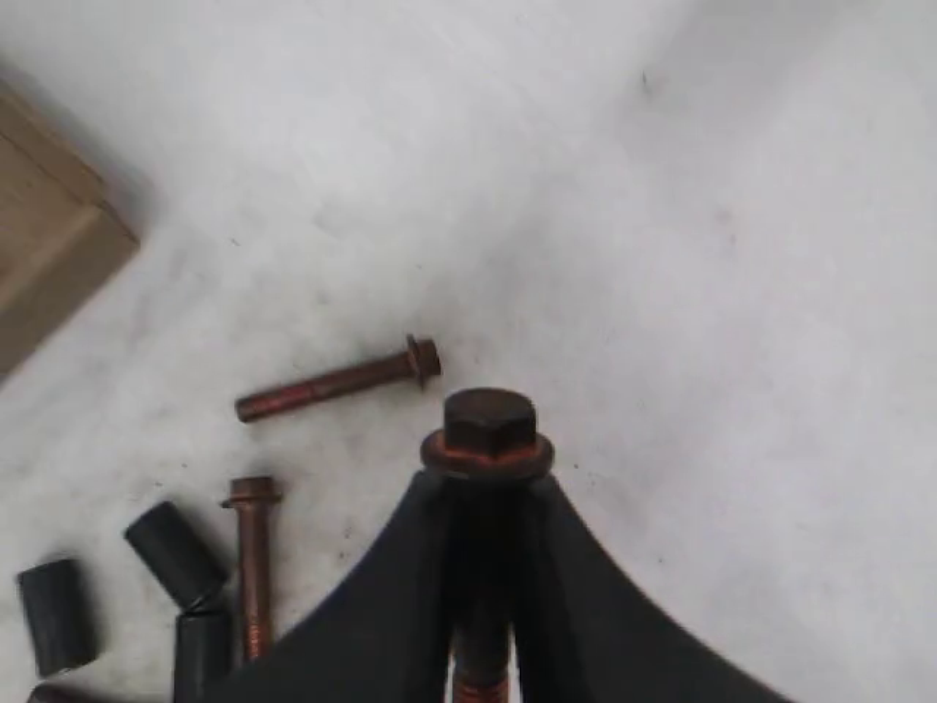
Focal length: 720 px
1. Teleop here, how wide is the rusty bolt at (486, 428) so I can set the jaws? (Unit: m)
Best guess: 0.017 metres.
